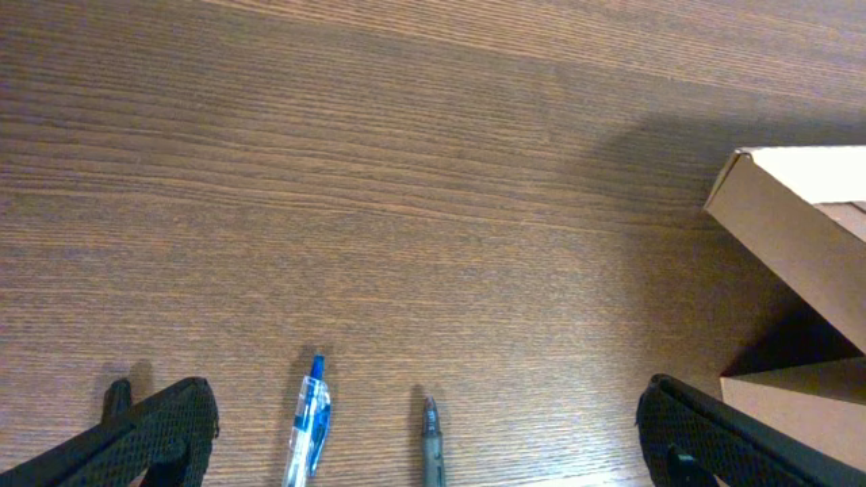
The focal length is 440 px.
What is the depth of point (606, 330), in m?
0.250
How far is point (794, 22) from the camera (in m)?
0.313
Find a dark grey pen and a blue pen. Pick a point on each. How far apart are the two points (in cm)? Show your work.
Dark grey pen: pixel (430, 437), depth ≈ 21.7 cm
Blue pen: pixel (311, 428), depth ≈ 20.3 cm
Difference across the image ≈ 5.6 cm
Depth difference = 21.7 - 20.3 = 1.4 cm
Total distance = √(difference across the image² + depth difference²) = √(5.6² + 1.4²) = 5.8 cm
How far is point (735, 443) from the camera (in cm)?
6.7
